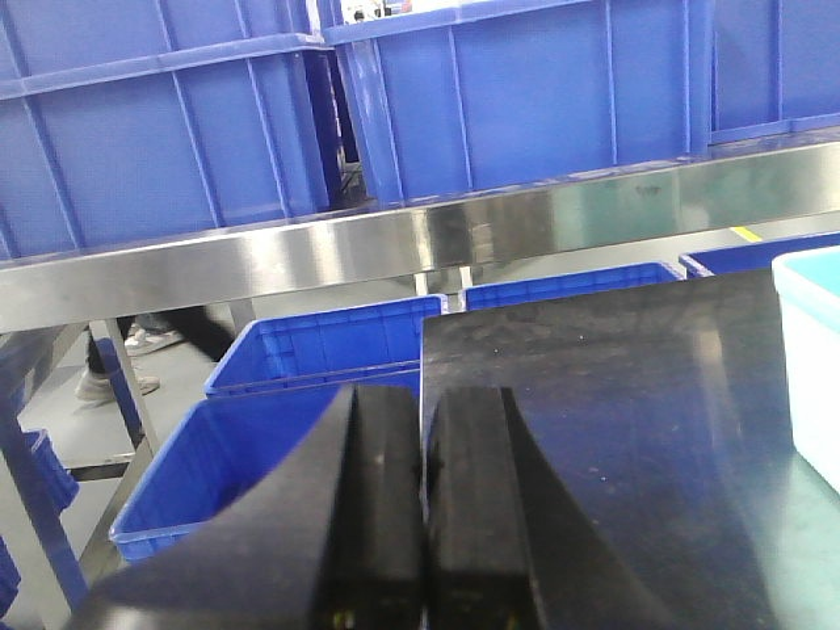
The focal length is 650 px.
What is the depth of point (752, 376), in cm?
42.3
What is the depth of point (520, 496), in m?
0.09
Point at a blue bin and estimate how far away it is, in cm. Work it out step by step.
Location: (482, 95)
Edge pixels: (352, 116), (711, 59)
Apparent size = sqrt((711 - 352)^2 + (116 - 59)^2) = 363 px
Real size: about 32.1 cm
Depth = focal length * real size / apparent size = 650 * 32.1 / 363 = 57.5 cm
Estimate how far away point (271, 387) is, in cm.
109.6
